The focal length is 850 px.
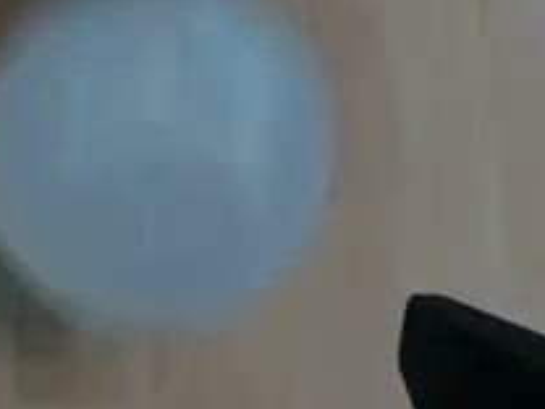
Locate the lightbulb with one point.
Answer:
[155,148]

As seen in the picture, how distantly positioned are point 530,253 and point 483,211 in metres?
0.021

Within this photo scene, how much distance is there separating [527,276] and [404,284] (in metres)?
0.047

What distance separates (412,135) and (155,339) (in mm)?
121

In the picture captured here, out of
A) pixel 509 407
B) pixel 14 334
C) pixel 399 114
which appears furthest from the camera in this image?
pixel 399 114

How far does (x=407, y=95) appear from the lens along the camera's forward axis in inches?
12.91

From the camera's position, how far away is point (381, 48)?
1.080 feet

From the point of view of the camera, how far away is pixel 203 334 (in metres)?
0.276

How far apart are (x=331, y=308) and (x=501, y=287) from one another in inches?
2.49

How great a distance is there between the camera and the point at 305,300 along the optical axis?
29.2 cm

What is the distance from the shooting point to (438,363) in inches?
4.14

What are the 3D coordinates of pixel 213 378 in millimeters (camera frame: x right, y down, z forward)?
(-19, 55, 273)

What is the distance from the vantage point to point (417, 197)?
319 mm

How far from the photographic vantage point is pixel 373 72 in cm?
32.5

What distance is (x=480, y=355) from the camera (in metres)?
0.098

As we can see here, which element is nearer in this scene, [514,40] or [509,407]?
[509,407]

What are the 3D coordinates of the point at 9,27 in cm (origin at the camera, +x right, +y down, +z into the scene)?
(-8.8, -6.0, 27.8)
